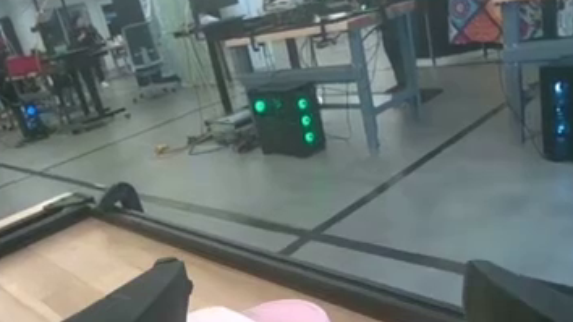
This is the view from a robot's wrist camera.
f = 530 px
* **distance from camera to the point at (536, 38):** 3.16 m
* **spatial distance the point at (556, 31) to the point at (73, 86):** 4.13 m
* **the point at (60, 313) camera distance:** 0.51 m
